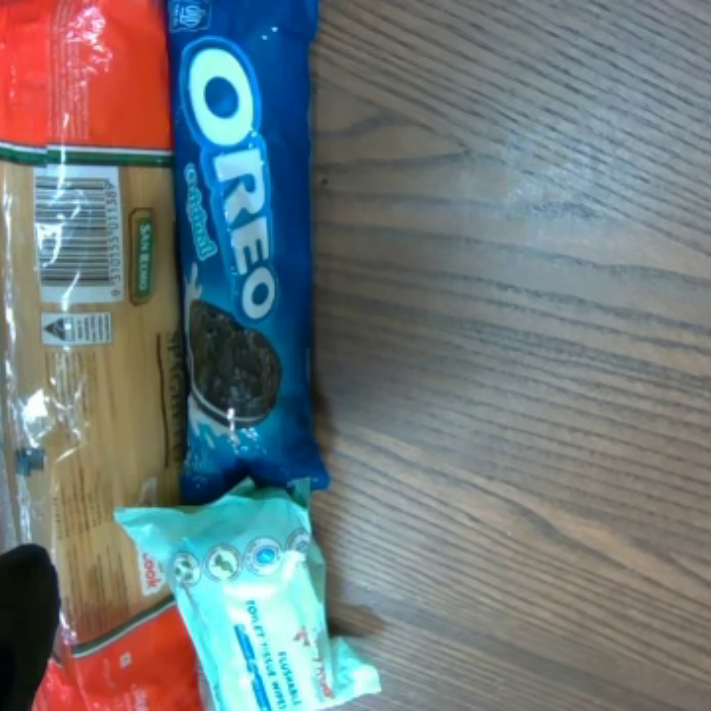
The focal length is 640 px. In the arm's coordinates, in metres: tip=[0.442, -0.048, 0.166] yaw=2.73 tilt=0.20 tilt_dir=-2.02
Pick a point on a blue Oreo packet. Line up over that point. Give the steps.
Blue Oreo packet: at (237, 38)
Going straight down, the gripper lands at: (379, 332)
Offset right in the image ~ -0.044 m
Offset up in the image ~ 0.102 m
Image right, in the arm's axes = (cos(yaw), sin(yaw)) = (cos(2.73), sin(2.73)) = (-0.916, 0.400)
Image up, in the arm's axes = (-sin(yaw), cos(yaw)) = (-0.400, -0.916)
Move = offset right * image right + offset up * image up = -0.044 * (-0.916, 0.400) + 0.102 * (-0.400, -0.916) = (0.000, -0.111) m
Goal = tip + move = (0.442, -0.048) + (0.000, -0.111) = (0.442, -0.159) m
Length of the move = sqrt(0.000**2 + (-0.111)**2) = 0.111 m
Lined up to begin with (within 0.02 m)? 0.111 >= 0.02, so no
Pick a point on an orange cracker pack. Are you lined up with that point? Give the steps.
Orange cracker pack: at (54, 62)
Going straight down, the gripper lands at: (379, 332)
Offset right in the image ~ -0.097 m
Offset up in the image ~ 0.093 m
Image right, in the arm's axes = (cos(yaw), sin(yaw)) = (cos(2.73), sin(2.73)) = (-0.916, 0.400)
Image up, in the arm's axes = (-sin(yaw), cos(yaw)) = (-0.400, -0.916)
Move = offset right * image right + offset up * image up = -0.097 * (-0.916, 0.400) + 0.093 * (-0.400, -0.916) = (0.052, -0.124) m
Goal = tip + move = (0.442, -0.048) + (0.052, -0.124) = (0.494, -0.172) m
Length of the move = sqrt(0.052**2 + (-0.124)**2) = 0.134 m
Lined up (within 0.02 m)? 0.134 >= 0.02, so no
